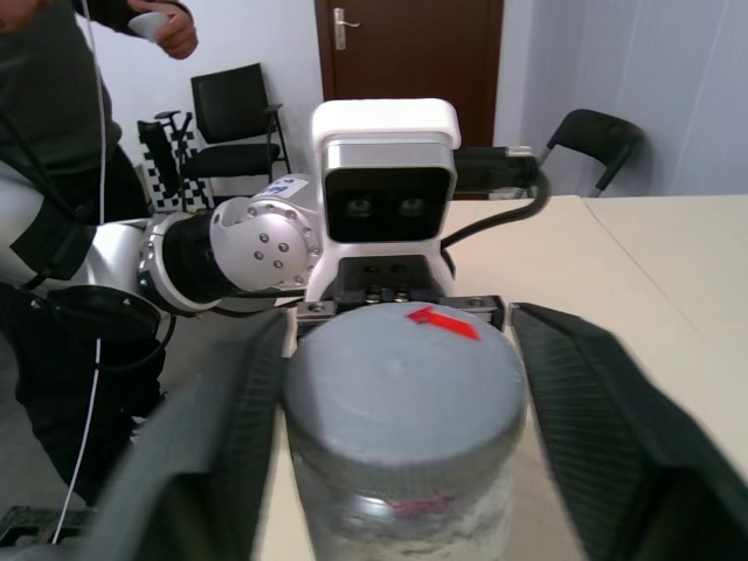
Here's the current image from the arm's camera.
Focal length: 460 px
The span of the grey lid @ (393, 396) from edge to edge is 4.4 centimetres.
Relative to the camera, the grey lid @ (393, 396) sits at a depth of 8.2 centimetres.
